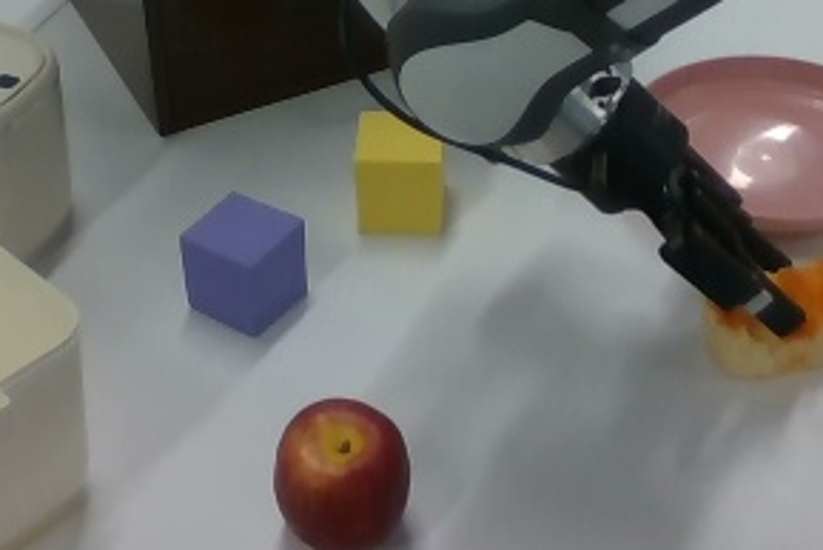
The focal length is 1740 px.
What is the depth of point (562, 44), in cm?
85.0
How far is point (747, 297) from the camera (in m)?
1.016
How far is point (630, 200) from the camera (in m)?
1.036
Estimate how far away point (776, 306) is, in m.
1.034
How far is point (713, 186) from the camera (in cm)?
107.7
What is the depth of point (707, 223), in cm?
104.0
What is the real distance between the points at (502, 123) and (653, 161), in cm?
17.4
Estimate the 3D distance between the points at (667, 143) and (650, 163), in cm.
1.7
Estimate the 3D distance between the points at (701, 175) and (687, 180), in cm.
0.9
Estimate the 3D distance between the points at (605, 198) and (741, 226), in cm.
12.1
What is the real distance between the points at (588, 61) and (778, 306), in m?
0.281
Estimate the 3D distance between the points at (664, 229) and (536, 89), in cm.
20.9
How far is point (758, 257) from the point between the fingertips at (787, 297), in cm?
3.7
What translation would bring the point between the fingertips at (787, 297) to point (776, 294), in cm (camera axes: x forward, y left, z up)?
-4.2, 2.1, 0.8
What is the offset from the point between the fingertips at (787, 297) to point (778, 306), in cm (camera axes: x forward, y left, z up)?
-4.8, 2.1, 0.2
